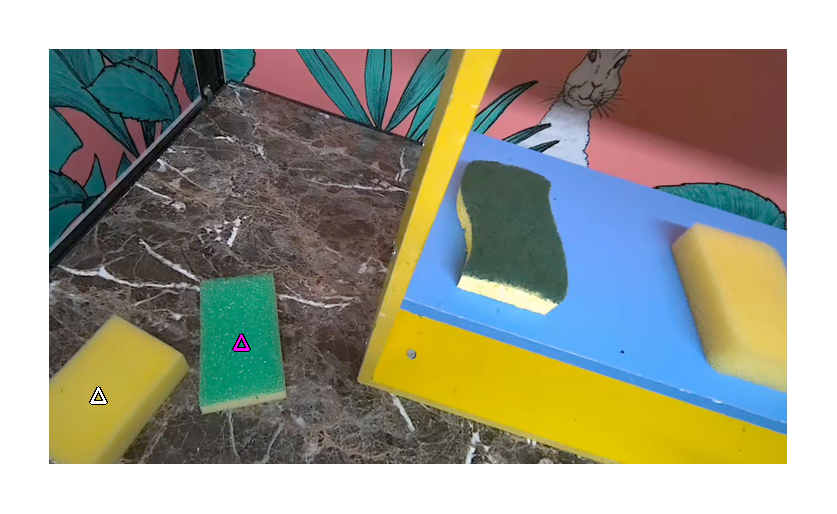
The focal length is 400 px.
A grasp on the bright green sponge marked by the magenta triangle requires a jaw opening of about 0.067 metres.
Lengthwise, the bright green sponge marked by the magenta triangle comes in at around 0.115 metres.
